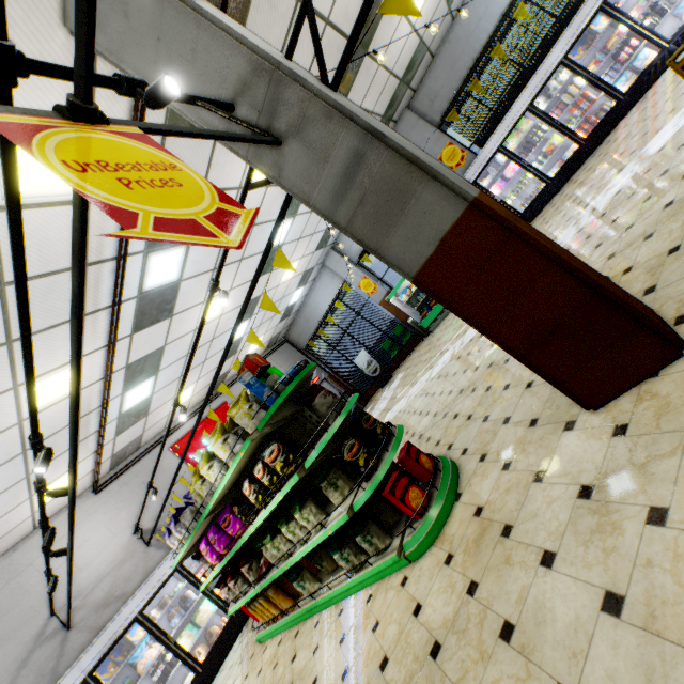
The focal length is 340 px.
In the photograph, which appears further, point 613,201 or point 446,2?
point 446,2

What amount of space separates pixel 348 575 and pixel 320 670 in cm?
83

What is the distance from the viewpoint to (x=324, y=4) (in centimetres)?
494

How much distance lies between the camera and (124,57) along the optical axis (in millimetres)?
2641

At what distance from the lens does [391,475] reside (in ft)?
11.5

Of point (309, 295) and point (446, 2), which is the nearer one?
point (446, 2)

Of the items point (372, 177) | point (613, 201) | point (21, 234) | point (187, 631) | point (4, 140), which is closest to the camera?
point (4, 140)

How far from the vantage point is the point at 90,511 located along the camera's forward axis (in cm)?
836

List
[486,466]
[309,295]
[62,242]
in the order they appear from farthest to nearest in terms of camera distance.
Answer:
[309,295] → [62,242] → [486,466]

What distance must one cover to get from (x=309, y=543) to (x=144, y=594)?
5862 millimetres

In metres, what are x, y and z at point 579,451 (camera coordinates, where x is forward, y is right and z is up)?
(2.26, 1.57, -0.72)

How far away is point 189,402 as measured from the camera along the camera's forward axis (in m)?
10.9

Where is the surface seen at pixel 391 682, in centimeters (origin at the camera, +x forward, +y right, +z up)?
(237, 34, -236)

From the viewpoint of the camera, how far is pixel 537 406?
3.07 m

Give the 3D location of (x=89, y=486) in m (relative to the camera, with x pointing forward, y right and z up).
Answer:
(8.62, -6.37, -3.65)

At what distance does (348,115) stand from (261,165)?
0.75m

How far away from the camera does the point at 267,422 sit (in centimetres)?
336

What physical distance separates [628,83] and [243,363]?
417 inches

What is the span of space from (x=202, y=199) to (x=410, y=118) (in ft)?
37.2

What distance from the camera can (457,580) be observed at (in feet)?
8.07

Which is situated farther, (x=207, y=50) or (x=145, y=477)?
(x=145, y=477)

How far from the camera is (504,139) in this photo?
8.99m

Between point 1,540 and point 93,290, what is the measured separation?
6079 mm
